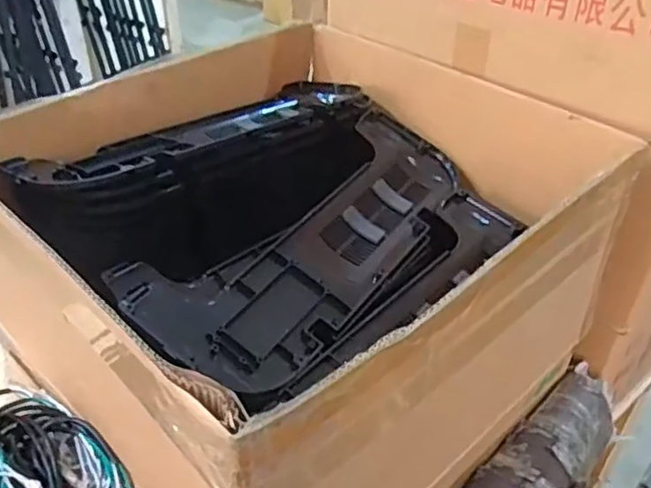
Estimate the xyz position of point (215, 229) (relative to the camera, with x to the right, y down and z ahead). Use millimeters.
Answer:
(-129, -16, 781)

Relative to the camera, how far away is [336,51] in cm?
100.1

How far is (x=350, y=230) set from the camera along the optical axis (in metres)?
0.805

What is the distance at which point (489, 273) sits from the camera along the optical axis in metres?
0.562

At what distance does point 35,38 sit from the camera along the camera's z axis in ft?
8.584

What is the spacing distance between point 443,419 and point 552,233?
0.199m

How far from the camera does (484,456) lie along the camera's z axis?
792mm

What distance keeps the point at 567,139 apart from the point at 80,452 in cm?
64.4

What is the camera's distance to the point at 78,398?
0.706m

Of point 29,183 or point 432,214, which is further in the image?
point 432,214

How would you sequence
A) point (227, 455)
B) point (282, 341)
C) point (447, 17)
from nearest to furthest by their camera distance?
1. point (227, 455)
2. point (282, 341)
3. point (447, 17)

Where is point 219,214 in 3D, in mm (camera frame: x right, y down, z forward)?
(-125, -33, 779)

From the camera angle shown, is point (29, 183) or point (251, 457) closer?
point (251, 457)

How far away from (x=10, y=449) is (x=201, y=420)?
0.349 meters

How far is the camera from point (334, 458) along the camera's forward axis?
0.496 meters

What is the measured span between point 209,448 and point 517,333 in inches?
14.50

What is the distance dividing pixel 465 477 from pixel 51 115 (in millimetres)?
639

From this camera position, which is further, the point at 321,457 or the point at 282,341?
the point at 282,341

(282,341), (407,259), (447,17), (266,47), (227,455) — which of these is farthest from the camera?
(266,47)

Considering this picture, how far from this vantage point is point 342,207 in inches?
32.37

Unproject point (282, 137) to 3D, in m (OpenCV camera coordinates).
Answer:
(-0.054, -0.128, 0.827)

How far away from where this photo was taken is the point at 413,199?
2.858 ft

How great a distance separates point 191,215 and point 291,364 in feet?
0.720
